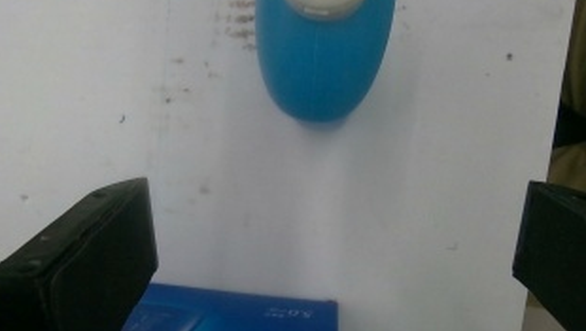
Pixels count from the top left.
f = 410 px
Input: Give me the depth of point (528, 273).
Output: ~9.2 cm
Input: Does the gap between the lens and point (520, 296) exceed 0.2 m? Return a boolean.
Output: true
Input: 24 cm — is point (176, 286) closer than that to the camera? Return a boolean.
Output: false
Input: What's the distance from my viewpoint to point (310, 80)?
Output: ~15.3 cm
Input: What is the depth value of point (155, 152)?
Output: ~32.8 cm
